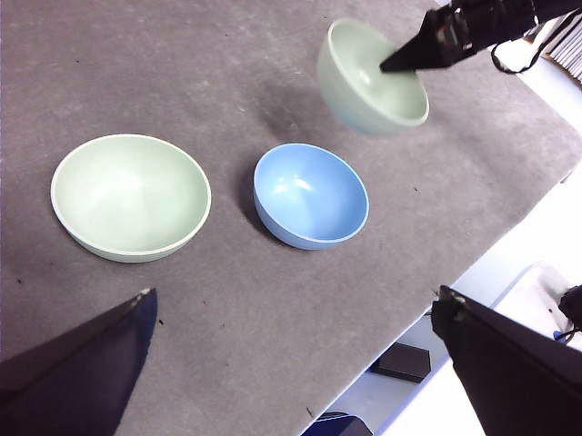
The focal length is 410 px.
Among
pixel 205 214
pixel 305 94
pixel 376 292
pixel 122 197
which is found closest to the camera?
pixel 205 214

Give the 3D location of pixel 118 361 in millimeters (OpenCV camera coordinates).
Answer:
(-45, 36, 104)

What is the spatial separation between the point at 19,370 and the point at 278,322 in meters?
0.349

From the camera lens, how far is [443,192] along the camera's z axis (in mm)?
624

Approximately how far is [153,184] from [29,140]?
0.453 feet

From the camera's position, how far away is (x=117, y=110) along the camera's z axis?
0.498 m

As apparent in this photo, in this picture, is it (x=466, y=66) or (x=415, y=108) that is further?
(x=466, y=66)

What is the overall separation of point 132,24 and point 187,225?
1.181 ft

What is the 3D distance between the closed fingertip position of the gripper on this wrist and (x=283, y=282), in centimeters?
31.9

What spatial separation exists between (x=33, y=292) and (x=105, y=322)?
0.316 meters

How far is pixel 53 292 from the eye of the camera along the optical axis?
36.6 cm

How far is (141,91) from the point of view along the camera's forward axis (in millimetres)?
527

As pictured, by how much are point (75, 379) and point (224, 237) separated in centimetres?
36.9

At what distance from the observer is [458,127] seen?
2.405ft

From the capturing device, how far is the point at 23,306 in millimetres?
351

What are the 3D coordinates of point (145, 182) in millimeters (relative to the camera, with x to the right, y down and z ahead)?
(-161, -39, 438)

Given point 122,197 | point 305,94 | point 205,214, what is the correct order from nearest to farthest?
point 205,214
point 122,197
point 305,94

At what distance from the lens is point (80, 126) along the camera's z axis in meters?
0.468

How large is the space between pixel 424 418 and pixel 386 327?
97mm

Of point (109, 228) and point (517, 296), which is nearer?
point (109, 228)

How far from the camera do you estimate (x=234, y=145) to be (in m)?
0.533

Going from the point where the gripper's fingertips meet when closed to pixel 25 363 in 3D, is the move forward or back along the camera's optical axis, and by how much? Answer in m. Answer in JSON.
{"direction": "back", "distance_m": 0.048}

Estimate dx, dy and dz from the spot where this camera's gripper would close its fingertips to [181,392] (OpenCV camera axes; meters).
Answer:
(-0.100, 0.123, 0.224)

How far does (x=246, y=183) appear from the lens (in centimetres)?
50.7

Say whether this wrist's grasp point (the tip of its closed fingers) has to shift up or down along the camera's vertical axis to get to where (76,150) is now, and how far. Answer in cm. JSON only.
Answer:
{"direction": "up", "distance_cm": 9.0}

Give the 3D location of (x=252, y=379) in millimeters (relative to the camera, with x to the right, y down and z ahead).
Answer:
(-42, 149, 383)
